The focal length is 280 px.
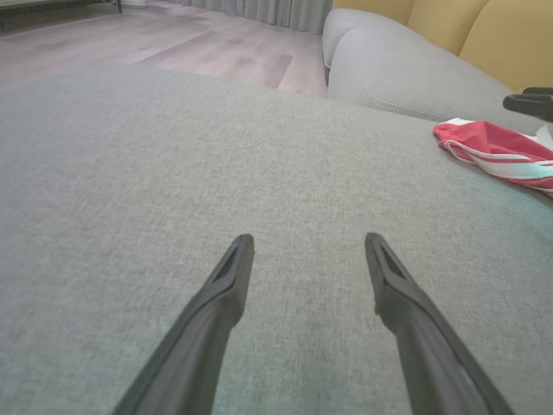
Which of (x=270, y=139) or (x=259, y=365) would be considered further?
(x=270, y=139)

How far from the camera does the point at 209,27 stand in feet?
8.14

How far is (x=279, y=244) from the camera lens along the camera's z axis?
0.16 m

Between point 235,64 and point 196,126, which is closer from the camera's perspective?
point 196,126

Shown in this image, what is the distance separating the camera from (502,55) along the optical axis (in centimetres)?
99.5

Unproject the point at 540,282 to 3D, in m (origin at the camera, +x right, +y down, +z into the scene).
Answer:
(0.165, 0.047, 0.154)

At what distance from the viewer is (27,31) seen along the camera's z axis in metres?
1.70

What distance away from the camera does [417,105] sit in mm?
547

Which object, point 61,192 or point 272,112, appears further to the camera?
point 272,112

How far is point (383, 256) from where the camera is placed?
88 mm

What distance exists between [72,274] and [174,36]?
2.35 m

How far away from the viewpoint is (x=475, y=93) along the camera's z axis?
0.61 metres

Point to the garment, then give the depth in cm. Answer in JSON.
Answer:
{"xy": [521, 165], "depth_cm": 22.4}

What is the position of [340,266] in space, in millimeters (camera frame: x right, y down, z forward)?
(36, 33, 153)

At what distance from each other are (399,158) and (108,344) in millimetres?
243

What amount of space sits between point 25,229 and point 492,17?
163.7 centimetres

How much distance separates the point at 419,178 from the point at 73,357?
0.24 m

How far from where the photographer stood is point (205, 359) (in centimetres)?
6.7
